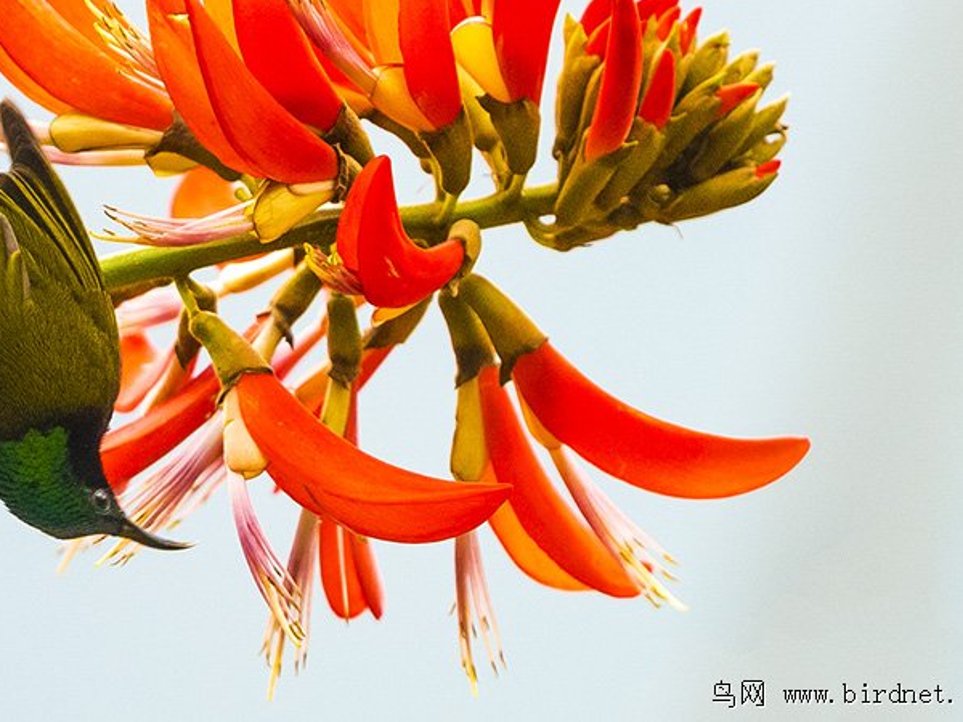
Is the bud cluster at (663, 116) more distant from the camera than 5 in? Format: JSON
=> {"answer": true}
Distance of the erythrina flower at (307, 148) from camera < 7 in? Format: JSON
=> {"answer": false}
How far from the green stem at (315, 233) is the erythrina flower at (307, 148), in inches? Format: JSON
=> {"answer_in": 0.7}
Let me know the depth of the green stem. Measure in inches. Format: JSON
=> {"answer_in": 11.4}
Need depth of the point at (146, 141) from the camera. Measure in inches. Format: JSON
=> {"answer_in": 11.8}
Depth to the point at (477, 76), please. Measure in inches. Format: JSON
=> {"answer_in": 11.4}
